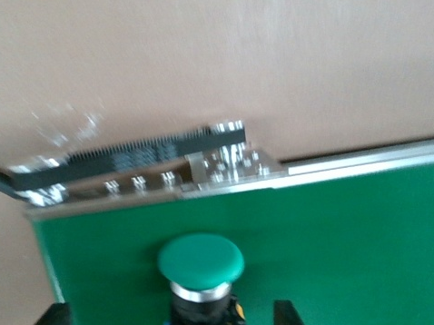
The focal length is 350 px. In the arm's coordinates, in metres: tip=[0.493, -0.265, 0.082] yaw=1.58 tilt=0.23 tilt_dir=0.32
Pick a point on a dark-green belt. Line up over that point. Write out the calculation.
Dark-green belt: pixel (375, 255)
Where the gripper would land: (173, 292)
Error right in the image ~ 0.111 m
Error up in the image ~ 0.007 m
Image right, in the arm's axes = (cos(yaw), sin(yaw)) = (cos(1.58), sin(1.58)) = (-0.009, 1.000)
Image up, in the arm's axes = (-sin(yaw), cos(yaw)) = (-1.000, -0.009)
Move = error right * image right + error up * image up = 0.111 * (-0.009, 1.000) + 0.007 * (-1.000, -0.009) = (-0.008, 0.111) m
Goal = tip + move = (0.493, -0.265) + (-0.008, 0.111) = (0.485, -0.154) m
Distance to move = sqrt((-0.008)**2 + 0.111**2) = 0.111 m
Lined up to begin with (within 0.02 m)? 0.111 >= 0.02, so no
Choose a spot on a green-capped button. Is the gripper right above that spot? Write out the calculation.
Green-capped button: pixel (200, 261)
Where the gripper would land: (173, 292)
Error right in the image ~ 0.014 m
Error up in the image ~ 0.016 m
Image right, in the arm's axes = (cos(yaw), sin(yaw)) = (cos(1.58), sin(1.58)) = (-0.009, 1.000)
Image up, in the arm's axes = (-sin(yaw), cos(yaw)) = (-1.000, -0.009)
Move = error right * image right + error up * image up = 0.014 * (-0.009, 1.000) + 0.016 * (-1.000, -0.009) = (-0.016, 0.014) m
Goal = tip + move = (0.493, -0.265) + (-0.016, 0.014) = (0.477, -0.251) m
Distance to move = sqrt((-0.016)**2 + 0.014**2) = 0.021 m
Lined up (within 0.02 m)? 0.021 >= 0.02, so no
